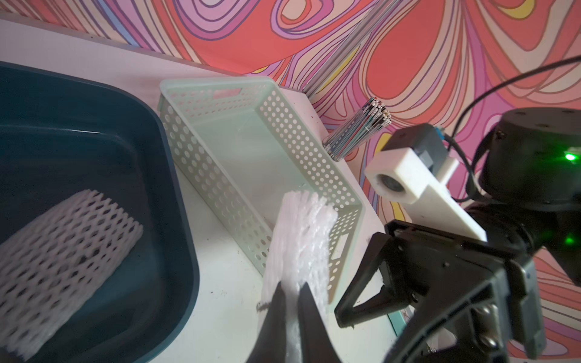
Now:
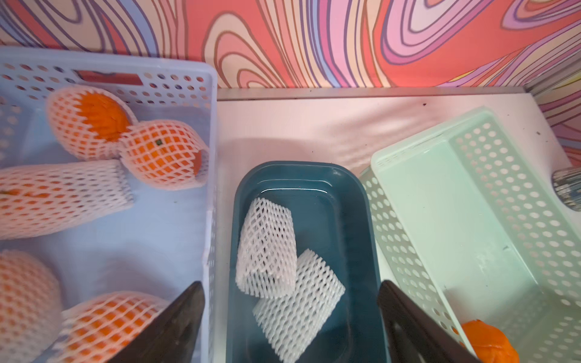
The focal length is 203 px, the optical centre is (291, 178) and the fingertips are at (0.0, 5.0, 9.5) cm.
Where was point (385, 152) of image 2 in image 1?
[176, 82]
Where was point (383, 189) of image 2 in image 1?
[180, 116]
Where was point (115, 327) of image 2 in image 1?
out of view
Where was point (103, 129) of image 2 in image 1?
out of view
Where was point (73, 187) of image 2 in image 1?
out of view
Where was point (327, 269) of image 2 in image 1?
[106, 203]
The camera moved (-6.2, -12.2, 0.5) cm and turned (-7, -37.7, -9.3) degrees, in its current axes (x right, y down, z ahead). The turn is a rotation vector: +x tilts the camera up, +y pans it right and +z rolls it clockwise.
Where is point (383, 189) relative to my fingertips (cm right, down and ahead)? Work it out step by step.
Same point in image 1: (180, 116)
Lens distortion: small
Corrected for the turn = (180, 116) rotated by (7, 37.7, 9.3) degrees = (334, 89)
Parallax in y = 89 − 189 = -100 px
Pixels from centre = 89 − 178 = -89 px
Depth = (focal length × move down − pixels from centre × move ahead) ÷ parallax = (203 × (-12.2) − (-89) × 0.5) ÷ (-100) = (-2476.6 − (-44.5)) ÷ (-100) = -2432.1 ÷ (-100) = 24.3 cm
Right of the camera = (x − centre x) × depth ÷ focal length = (383 − 291) × 24.3 ÷ 203 = 11.0 cm
Down from the camera = (y − centre y) × depth ÷ focal length = (189 − 178) × 24.3 ÷ 203 = 1.3 cm
Offset = (right, down, depth) − fingertips = (11.0, 1.3, 24.3) − (0.0, 5.0, 9.5) = (11.0, -3.7, 14.8) cm
Between the fingers? no
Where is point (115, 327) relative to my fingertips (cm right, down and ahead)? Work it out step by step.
Same point in image 1: out of view, so can't triangulate
Estimated depth ≈ 17.7 cm
Right of the camera ≈ -15.4 cm
Down from the camera ≈ 12.2 cm
Offset = (right, down, depth) − fingertips = (-15.4, 12.2, 17.7) − (0.0, 5.0, 9.5) = (-15.4, 7.2, 8.2) cm
Between the fingers? no
